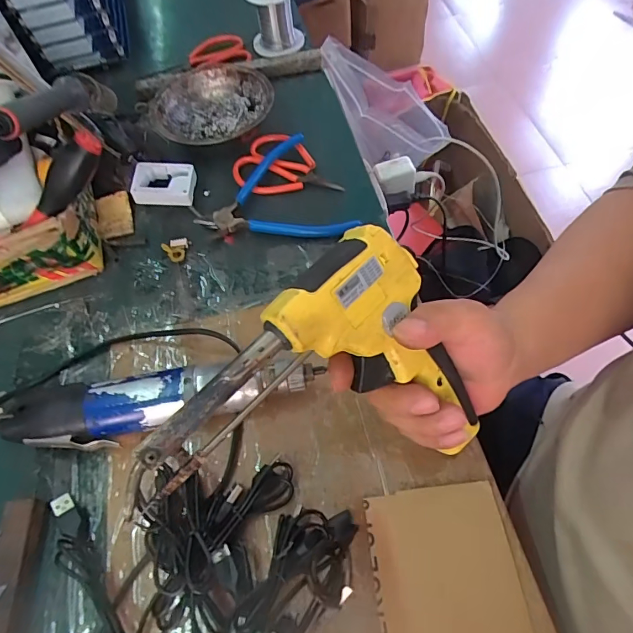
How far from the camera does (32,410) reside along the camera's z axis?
30.6cm

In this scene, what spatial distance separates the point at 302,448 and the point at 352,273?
0.148 meters

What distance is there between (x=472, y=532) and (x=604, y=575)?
72 millimetres

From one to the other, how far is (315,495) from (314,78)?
46.7 cm

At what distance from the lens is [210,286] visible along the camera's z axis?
15.41 inches

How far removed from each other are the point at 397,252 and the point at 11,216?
1.038ft

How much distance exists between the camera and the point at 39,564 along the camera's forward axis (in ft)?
0.965

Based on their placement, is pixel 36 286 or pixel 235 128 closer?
pixel 36 286

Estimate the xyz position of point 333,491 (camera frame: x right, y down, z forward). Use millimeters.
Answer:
(12, 120, 300)

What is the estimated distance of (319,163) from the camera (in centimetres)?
44.3

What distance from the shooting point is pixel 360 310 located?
236mm

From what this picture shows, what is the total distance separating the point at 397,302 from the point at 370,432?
11.5cm

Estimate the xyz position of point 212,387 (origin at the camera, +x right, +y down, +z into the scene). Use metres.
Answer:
(-0.050, 0.034, 0.209)

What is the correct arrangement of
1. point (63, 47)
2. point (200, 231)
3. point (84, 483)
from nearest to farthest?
point (84, 483)
point (200, 231)
point (63, 47)

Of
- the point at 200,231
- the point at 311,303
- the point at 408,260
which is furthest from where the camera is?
the point at 200,231

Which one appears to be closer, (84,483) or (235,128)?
(84,483)

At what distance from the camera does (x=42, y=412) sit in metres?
0.303

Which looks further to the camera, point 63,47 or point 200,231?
point 63,47

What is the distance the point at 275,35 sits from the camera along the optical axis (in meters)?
0.540

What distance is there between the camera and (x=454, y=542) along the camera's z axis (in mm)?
278

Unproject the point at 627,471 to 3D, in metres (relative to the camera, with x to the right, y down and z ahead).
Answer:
(0.189, 0.094, 0.266)

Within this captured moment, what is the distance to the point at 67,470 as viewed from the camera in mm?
321

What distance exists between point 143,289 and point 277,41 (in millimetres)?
370
